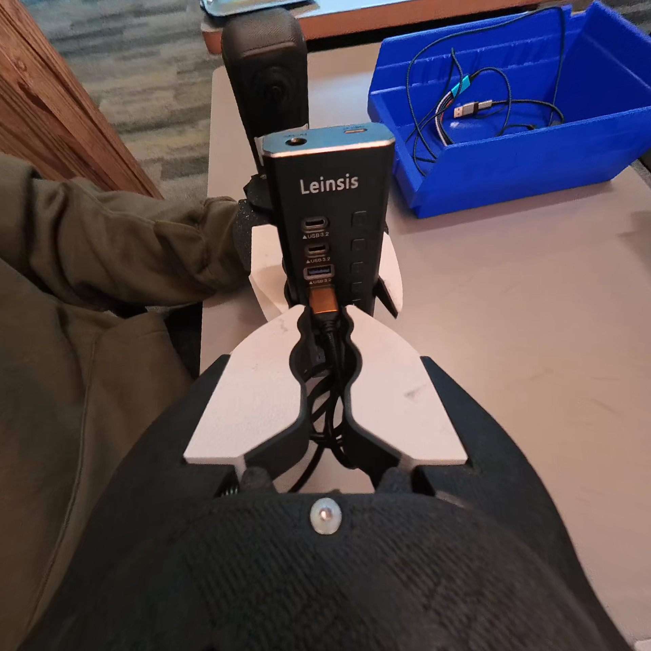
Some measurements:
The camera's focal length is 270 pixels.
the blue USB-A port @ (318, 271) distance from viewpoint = 13.5 centimeters
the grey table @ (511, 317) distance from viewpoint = 29.5 centimeters
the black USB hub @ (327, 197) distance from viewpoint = 10.9 centimeters
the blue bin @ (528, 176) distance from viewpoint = 31.7 centimeters
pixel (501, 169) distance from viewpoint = 29.7 centimeters
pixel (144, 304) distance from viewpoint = 33.0 centimeters
